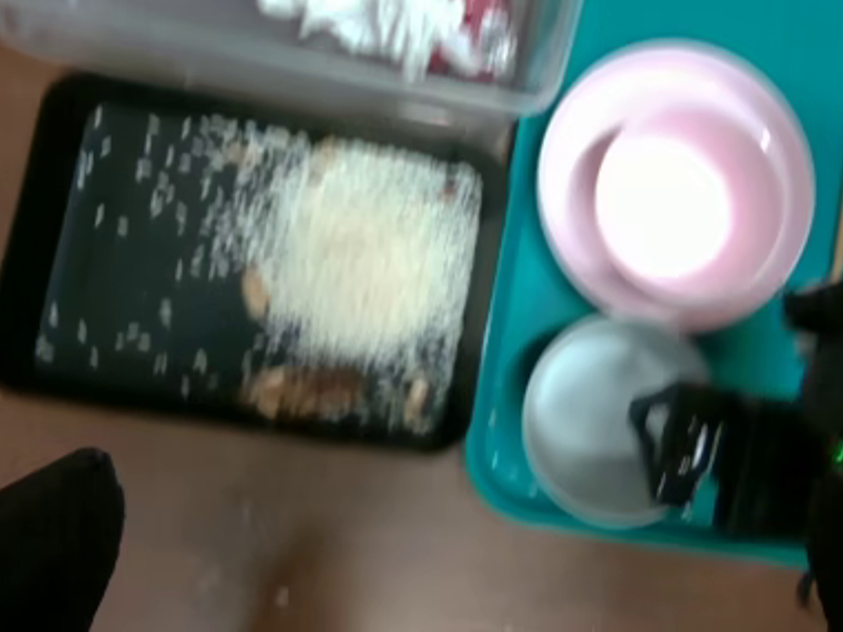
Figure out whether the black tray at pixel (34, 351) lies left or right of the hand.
Left.

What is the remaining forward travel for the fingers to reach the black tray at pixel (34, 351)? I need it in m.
Around 0.274 metres.

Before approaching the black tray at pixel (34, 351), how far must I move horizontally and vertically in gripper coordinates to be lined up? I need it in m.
Left by 0.254 metres and down by 0.173 metres.

